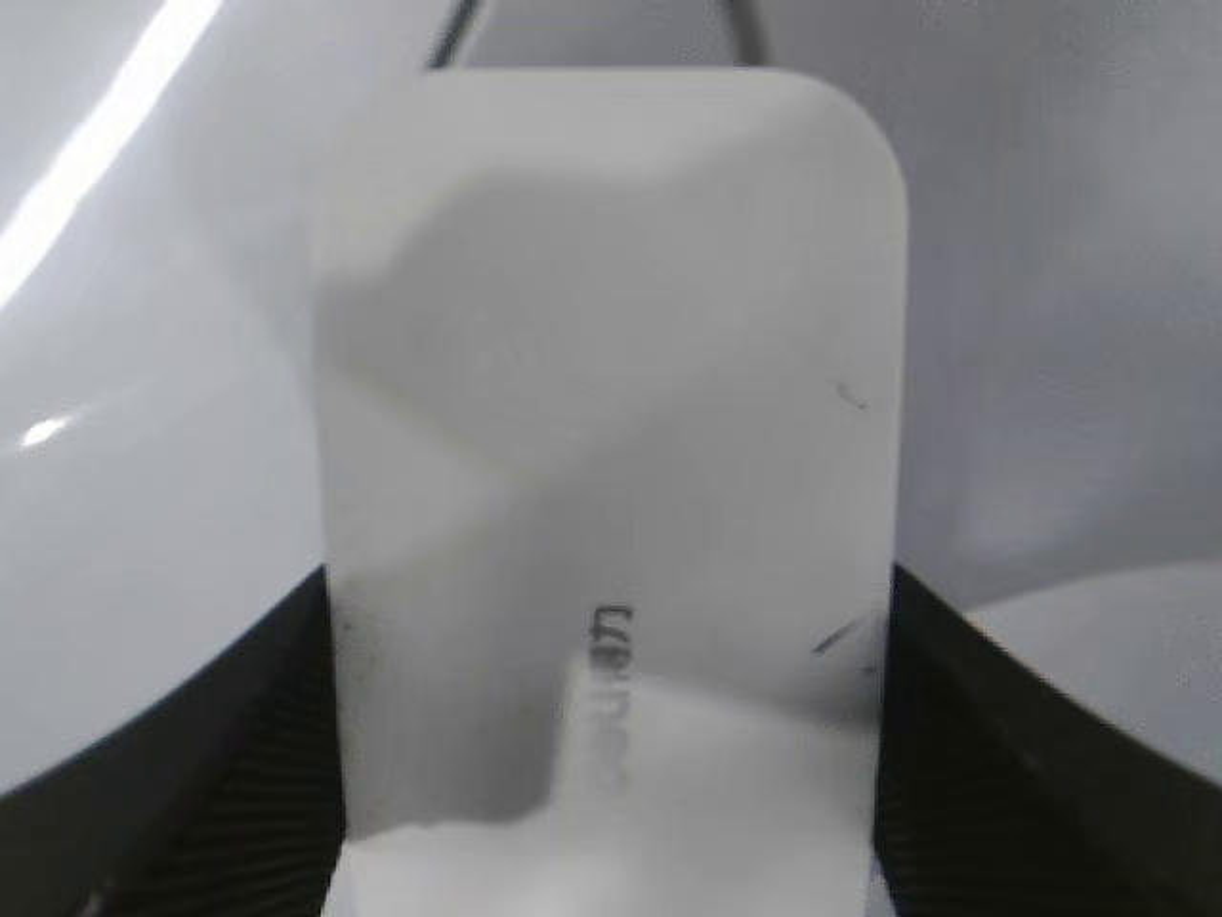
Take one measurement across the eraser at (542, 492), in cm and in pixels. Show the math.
True size: about 5.9 cm
Edge pixels: (325, 492), (896, 492)
Size in the image = 896 - 325 = 571 px
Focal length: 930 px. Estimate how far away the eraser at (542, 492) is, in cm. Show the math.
Distance from the camera = focal length * true size / size in the image = 930 * 5.9 / 571 = 9.6 cm
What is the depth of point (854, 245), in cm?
9.2
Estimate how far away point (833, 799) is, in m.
0.102
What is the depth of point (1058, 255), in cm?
13.3
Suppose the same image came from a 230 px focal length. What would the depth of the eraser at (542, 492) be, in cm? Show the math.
Distance from the camera = focal length * true size / size in the image = 230 * 5.9 / 571 = 2.4 cm
